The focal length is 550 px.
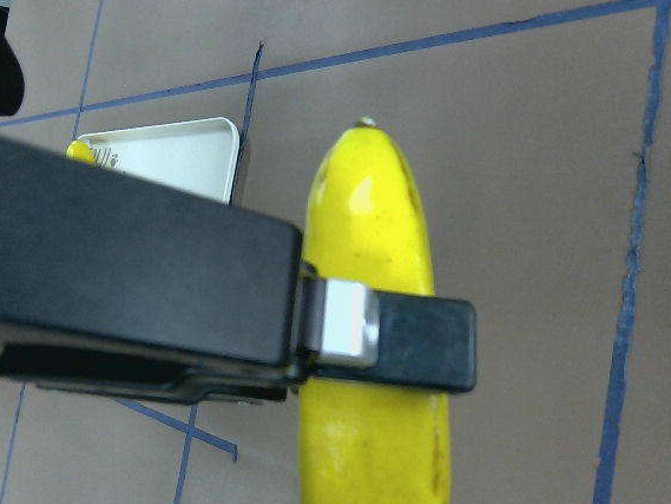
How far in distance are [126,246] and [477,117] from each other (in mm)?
398

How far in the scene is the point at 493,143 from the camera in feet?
1.406

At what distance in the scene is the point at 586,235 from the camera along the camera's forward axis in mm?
375

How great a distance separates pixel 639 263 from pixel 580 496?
0.154 metres

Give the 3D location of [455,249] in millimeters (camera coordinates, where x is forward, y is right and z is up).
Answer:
(432, 95, 2)

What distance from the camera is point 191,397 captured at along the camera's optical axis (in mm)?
126

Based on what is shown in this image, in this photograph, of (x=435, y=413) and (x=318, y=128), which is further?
(x=318, y=128)

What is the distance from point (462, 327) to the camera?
12.4 cm

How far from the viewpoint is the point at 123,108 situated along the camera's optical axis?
2.565ft

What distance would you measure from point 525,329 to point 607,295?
0.059 m

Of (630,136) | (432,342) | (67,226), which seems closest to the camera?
(67,226)

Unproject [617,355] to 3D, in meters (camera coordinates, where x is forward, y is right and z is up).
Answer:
(0.351, 0.180, -0.067)

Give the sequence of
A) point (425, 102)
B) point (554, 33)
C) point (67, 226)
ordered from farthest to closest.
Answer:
point (425, 102)
point (554, 33)
point (67, 226)

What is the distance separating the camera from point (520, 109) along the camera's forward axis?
0.420 m

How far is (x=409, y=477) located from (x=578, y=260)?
294 millimetres

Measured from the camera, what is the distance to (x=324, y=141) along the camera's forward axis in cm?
53.6

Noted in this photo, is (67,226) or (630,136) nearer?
(67,226)

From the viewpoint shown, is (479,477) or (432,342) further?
(479,477)

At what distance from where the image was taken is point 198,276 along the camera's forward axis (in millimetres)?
91

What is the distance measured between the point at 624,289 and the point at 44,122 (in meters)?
0.934

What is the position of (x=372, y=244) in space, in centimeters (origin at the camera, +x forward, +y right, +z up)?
(13.5, 0.9, 0.2)

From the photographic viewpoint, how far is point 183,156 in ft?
2.198

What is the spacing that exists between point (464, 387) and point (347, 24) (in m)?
0.495
